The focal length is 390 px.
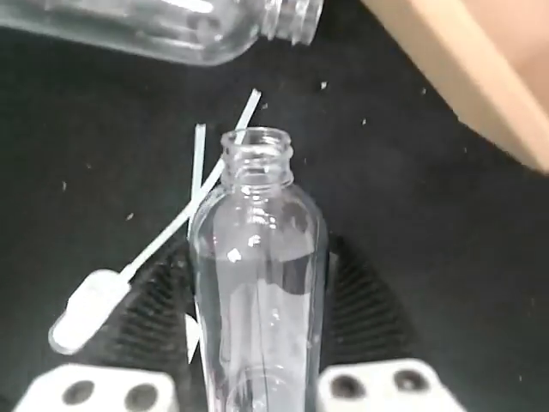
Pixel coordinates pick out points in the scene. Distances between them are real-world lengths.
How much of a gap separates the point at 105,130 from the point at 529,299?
0.19 m

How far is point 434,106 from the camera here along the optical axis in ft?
0.45

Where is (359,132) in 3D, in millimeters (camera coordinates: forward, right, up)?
(141, 33, 25)

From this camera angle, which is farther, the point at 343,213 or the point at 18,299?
the point at 18,299

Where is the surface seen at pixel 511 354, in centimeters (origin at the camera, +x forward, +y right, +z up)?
(18.4, 11.4, -7.3)

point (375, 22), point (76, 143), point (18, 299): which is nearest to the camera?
point (375, 22)

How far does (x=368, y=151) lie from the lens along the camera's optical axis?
0.14 meters

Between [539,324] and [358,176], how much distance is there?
4.44 inches

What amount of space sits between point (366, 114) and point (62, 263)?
143 millimetres

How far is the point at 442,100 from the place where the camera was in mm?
136

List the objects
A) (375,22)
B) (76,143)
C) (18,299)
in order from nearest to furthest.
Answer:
(375,22) < (76,143) < (18,299)

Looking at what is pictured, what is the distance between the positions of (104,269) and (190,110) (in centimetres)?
8.4

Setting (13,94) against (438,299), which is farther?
(438,299)

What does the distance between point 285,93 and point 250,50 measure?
0.02 meters

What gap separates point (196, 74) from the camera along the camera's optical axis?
13.5 centimetres

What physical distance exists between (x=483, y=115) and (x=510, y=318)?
120 mm

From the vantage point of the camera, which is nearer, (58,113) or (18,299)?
(58,113)

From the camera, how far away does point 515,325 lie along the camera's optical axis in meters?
0.18

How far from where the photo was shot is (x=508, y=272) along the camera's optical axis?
0.540 feet

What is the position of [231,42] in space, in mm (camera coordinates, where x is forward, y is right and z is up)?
(112, -11, 46)

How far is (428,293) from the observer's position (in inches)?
6.71

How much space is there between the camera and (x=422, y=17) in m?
0.08

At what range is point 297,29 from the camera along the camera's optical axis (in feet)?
0.35
